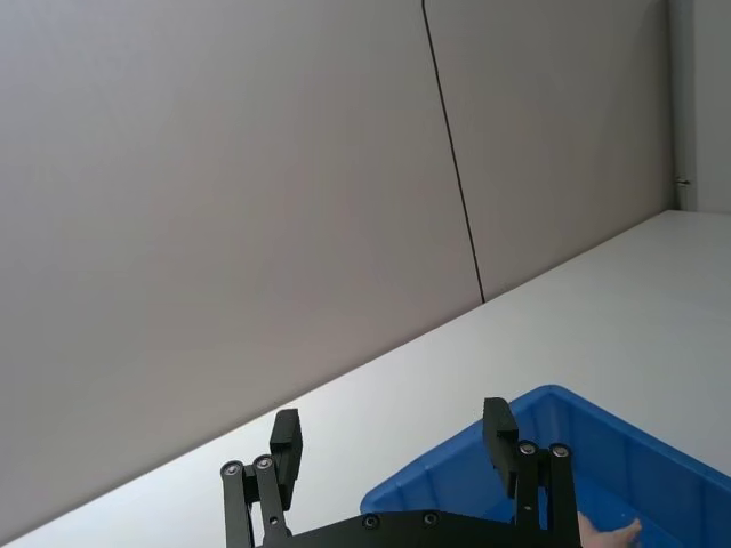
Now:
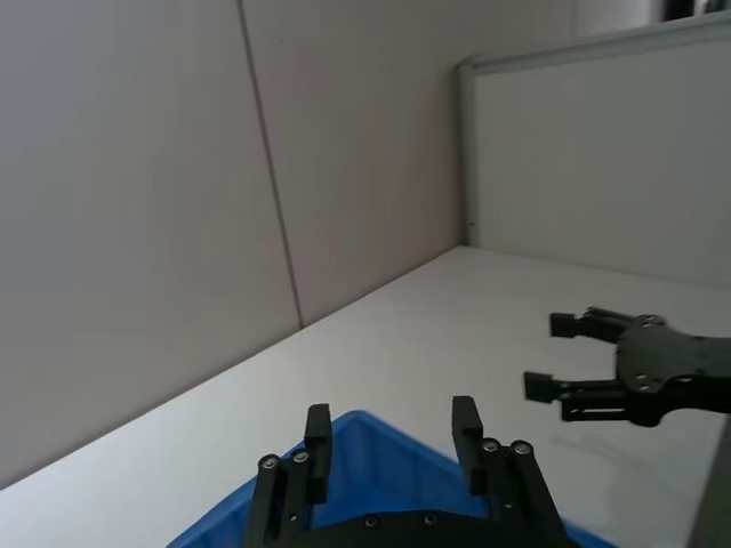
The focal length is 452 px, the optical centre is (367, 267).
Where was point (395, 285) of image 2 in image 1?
[588, 257]
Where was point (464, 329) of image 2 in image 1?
[680, 304]
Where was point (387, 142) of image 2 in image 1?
[576, 97]
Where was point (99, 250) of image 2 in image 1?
[300, 228]
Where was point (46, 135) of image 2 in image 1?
[255, 129]
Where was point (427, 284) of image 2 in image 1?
[629, 255]
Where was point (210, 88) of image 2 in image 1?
[388, 66]
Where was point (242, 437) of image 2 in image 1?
[430, 405]
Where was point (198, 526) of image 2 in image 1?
[395, 479]
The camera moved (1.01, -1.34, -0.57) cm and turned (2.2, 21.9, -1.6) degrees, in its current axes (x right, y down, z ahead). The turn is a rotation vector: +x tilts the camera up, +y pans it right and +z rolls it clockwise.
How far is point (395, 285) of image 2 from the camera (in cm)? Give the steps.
In image 1: (588, 257)
Lens distortion: small
Without the rotation = (588, 257) rotated by (-2.2, -21.9, 1.6) degrees = (400, 278)
Disparity in y = 278 − 285 = -7 px, too small to triangulate
Depth by eye ≈ 77.1 cm
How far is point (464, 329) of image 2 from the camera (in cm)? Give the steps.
In image 1: (680, 304)
Lens distortion: small
Without the rotation = (680, 304) rotated by (-2.2, -21.9, 1.6) degrees = (469, 320)
Disparity in y = 320 − 329 = -9 px, too small to triangulate
Depth by eye ≈ 62.8 cm
